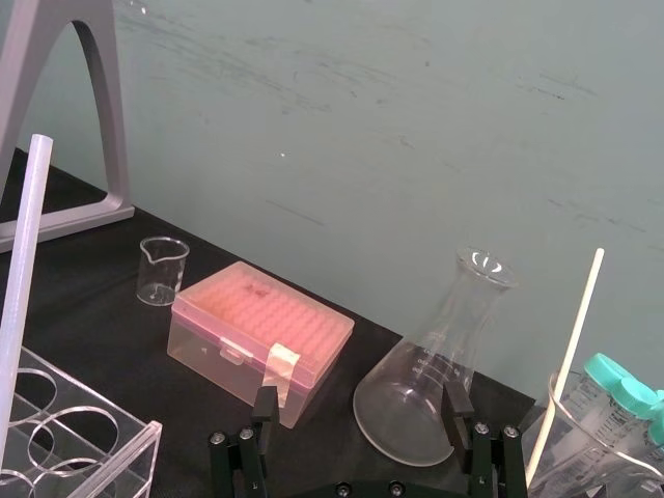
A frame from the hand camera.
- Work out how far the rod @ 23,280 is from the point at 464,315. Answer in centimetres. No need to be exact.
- Best guess: 23 cm.
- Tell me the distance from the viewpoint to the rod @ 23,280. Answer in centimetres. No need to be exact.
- The depth is 15 cm.
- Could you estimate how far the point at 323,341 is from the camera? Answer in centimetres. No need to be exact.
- 30 cm, roughly.
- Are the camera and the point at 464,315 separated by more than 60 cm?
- No.
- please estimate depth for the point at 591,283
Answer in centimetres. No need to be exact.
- The depth is 28 cm.
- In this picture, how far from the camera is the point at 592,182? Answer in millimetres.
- Its depth is about 556 mm.
